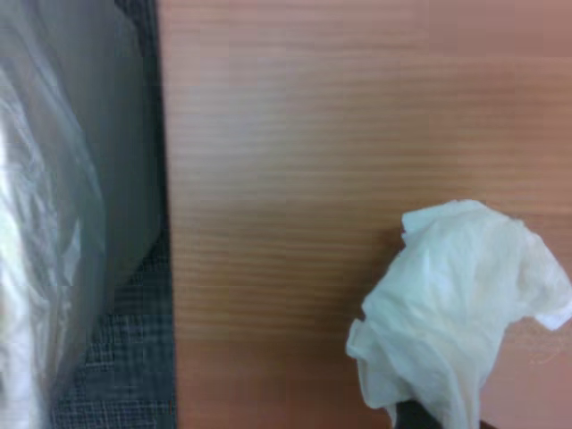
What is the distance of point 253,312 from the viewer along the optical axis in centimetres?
18.4

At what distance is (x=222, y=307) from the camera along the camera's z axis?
0.184 meters

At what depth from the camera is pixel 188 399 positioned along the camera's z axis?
18.9 cm

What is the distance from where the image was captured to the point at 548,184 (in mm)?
177

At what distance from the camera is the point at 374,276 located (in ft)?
0.596

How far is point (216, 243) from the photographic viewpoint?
18.1 cm

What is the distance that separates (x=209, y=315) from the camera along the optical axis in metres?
0.185

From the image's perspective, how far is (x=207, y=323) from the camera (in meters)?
0.185
